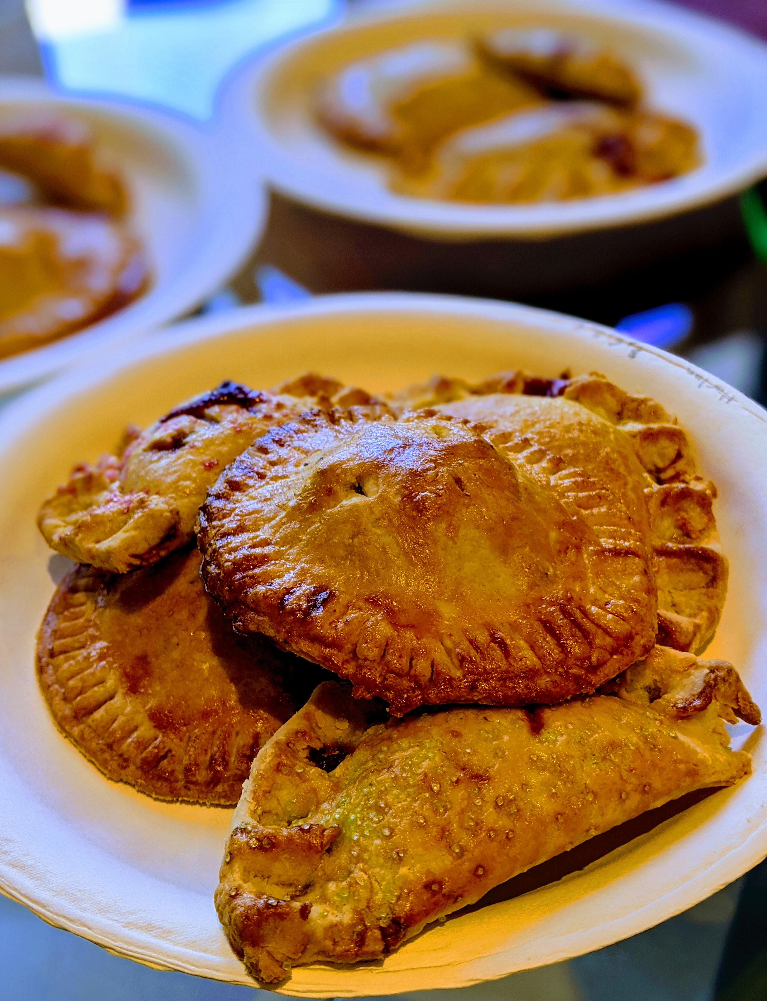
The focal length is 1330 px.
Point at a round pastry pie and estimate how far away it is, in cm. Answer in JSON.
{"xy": [438, 555], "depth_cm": 32.5}
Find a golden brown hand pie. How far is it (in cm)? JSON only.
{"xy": [452, 804], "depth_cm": 30.4}
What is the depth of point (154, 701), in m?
0.360
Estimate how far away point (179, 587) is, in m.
0.370
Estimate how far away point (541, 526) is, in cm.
33.8
